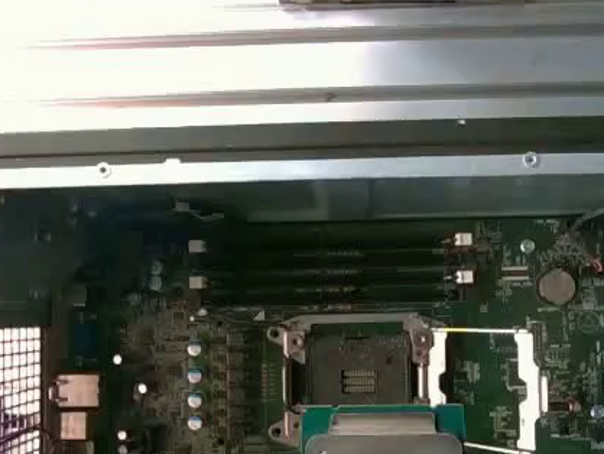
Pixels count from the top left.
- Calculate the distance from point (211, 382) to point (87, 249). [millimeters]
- approx. 100 mm
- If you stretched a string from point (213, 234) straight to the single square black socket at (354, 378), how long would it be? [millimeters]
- approx. 116 mm
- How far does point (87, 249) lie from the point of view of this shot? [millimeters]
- approx. 301 mm
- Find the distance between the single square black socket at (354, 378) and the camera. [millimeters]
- approx. 317 mm
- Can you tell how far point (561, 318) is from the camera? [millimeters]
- approx. 312 mm
